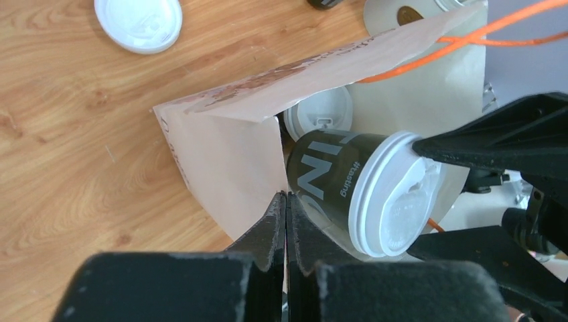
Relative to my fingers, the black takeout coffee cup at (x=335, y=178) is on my right.
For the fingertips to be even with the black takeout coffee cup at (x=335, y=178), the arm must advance 33 millimeters.
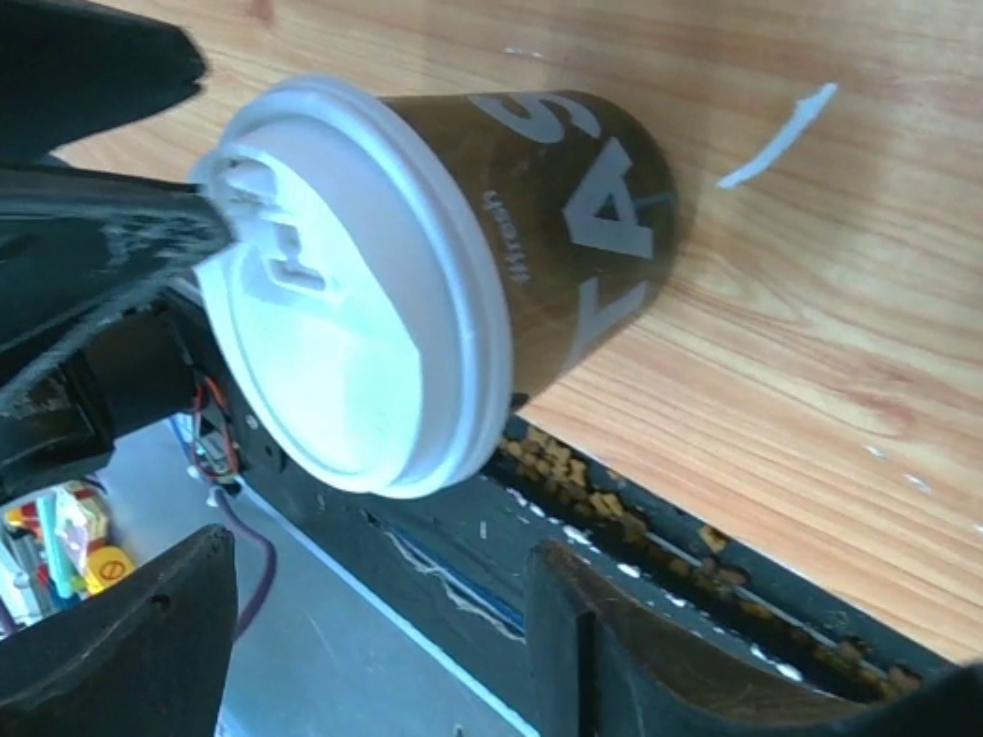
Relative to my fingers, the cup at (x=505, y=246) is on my right.
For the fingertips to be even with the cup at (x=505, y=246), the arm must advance 49 millimeters.
